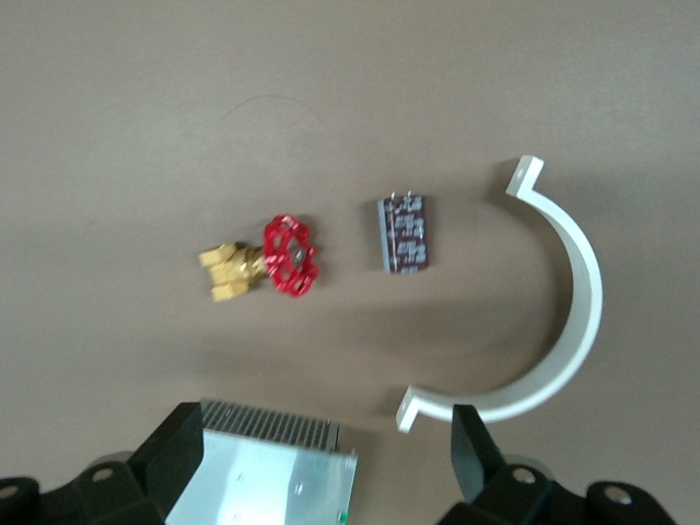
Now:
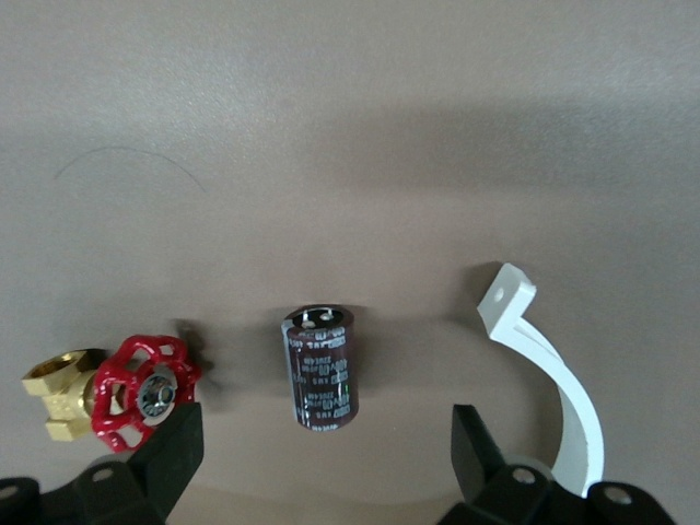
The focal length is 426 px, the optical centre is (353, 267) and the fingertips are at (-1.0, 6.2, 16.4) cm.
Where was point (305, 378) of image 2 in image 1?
[397, 233]
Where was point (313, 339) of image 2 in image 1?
[402, 202]
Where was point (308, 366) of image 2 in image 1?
[399, 223]
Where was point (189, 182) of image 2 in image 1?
[312, 116]
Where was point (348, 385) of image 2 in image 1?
[425, 239]
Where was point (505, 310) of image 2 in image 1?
[524, 177]
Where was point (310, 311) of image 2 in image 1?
[395, 192]
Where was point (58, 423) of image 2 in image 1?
[222, 286]
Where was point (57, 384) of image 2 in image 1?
[225, 253]
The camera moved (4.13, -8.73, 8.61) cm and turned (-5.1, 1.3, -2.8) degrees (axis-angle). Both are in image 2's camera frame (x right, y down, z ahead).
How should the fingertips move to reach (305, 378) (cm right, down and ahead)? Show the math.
Same point in image 1: (397, 233)
Lens distortion: small
Without the rotation = (397, 233) rotated by (5.1, -1.3, 2.8) degrees = (390, 197)
Parallax in y = 197 - 378 = -181 px
Pixels from centre = 197 - 267 = -70 px
Depth = (focal length × move down - pixels from centre × move ahead) / parallax = (426 × (-8.73) - (-70) × 8.61) / (-181) = (-3718.98 - (-602.7)) / (-181) = -3116.28 / (-181) = 17.2 cm
Right of the camera = (x - centre x) × depth / focal length = (305 - 353) × 17.2 / 426 = -1.9 cm
Down from the camera = (y - centre y) × depth / focal length = (378 - 267) × 17.2 / 426 = 4.5 cm
Offset = (right, down, depth) - fingertips = (-1.9, 4.5, 17.2) - (-1.0, 6.2, 16.4) = (-0.9, -1.7, 0.8) cm
Between the fingers? maybe
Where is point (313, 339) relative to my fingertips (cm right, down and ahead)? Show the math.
Same point in image 1: (402, 202)
Lens distortion: small
Without the rotation = (402, 202) rotated by (5.1, -1.3, 2.8) degrees = (397, 165)
Parallax in y = 165 - 339 = -174 px
Pixels from centre = 165 - 267 = -102 px
Depth = (focal length × move down - pixels from centre × move ahead) / parallax = (426 × (-8.73) - (-102) × 8.61) / (-174) = (-3718.98 - (-878.22)) / (-174) = -2840.76 / (-174) = 16.3 cm
Right of the camera = (x - centre x) × depth / focal length = (313 - 353) × 16.3 / 426 = -1.5 cm
Down from the camera = (y - centre y) × depth / focal length = (339 - 267) × 16.3 / 426 = 2.8 cm
Offset = (right, down, depth) - fingertips = (-1.5, 2.8, 16.3) - (-1.0, 6.2, 16.4) = (-0.5, -3.4, -0.1) cm
Between the fingers? no
